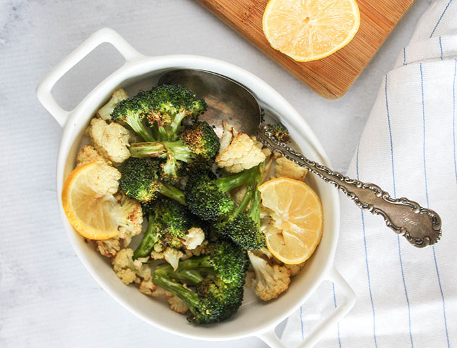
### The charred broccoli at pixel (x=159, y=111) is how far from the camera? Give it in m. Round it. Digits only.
0.46

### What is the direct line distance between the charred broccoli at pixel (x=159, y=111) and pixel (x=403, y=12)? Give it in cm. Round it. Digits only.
19

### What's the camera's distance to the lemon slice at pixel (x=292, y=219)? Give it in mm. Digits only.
475

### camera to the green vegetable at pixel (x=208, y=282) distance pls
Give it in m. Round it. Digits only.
0.48

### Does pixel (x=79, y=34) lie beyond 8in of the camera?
Yep

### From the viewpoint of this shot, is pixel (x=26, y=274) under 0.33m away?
Nope

